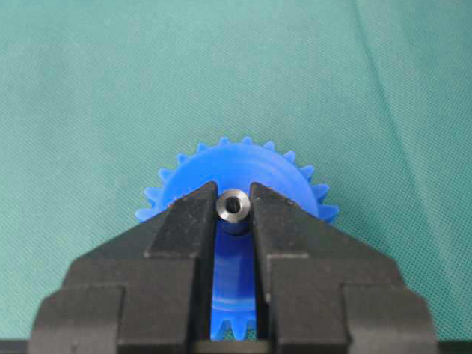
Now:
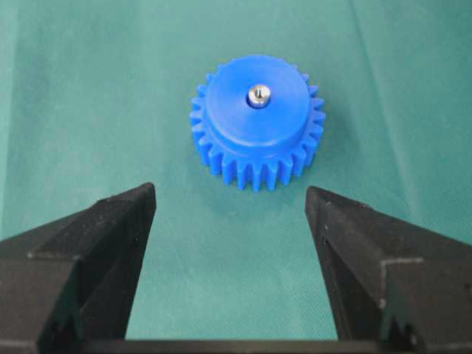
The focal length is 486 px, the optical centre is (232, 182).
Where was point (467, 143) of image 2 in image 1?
out of view
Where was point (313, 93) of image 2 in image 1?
[322, 198]
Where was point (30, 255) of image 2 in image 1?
on the gripper
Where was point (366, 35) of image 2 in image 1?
[390, 96]
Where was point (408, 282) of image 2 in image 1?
on the gripper
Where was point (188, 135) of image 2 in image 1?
hidden
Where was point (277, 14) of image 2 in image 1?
[266, 69]
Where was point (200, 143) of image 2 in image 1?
hidden
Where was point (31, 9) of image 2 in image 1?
out of view
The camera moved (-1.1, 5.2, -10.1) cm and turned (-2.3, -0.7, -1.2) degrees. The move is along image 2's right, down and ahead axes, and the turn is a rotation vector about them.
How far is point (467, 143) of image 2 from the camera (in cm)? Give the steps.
Same point in image 1: out of view, so can't triangulate
Depth by eye ≈ 30.8 cm
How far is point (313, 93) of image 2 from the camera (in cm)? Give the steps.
Same point in image 1: (322, 198)
Lens distortion: small
Corrected for the turn = (322, 198) rotated by (2.3, 0.7, 1.2) degrees = (328, 180)
Disparity in y = 180 − 93 = 87 px
Pixels from centre = 180 − 182 = -2 px
Depth = (focal length × move down − pixels from centre × move ahead) / disparity = (486 × 5.2 − (-2) × (-10.1)) / 87 = (2527.2 − 20.2) / 87 = 2507 / 87 = 28.8 cm
